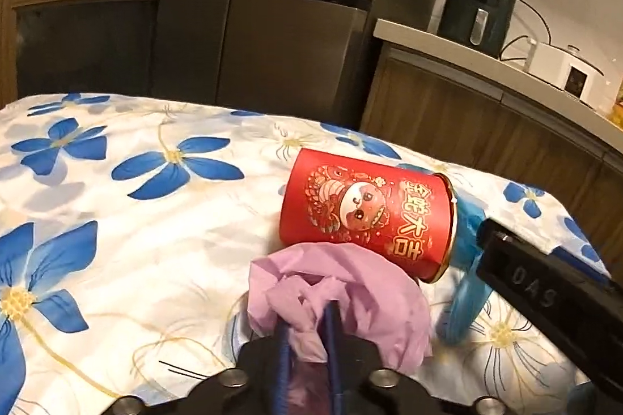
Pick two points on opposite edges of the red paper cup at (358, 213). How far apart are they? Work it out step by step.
True span ≈ 8.3 cm
Edge pixels: (283, 199), (454, 232)
Span in the image = √((454 - 283)² + (232 - 199)²) = 174 px
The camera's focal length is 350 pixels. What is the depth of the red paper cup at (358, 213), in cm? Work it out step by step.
Distance = focal length × true span / span in the image = 350 × 8.3 / 174 = 16.7 cm
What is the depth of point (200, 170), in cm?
24.0
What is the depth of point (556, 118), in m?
0.606
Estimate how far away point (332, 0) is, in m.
0.633
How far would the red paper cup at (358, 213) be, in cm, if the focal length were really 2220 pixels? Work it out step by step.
Distance = focal length × true span / span in the image = 2220 × 8.3 / 174 = 105.9 cm
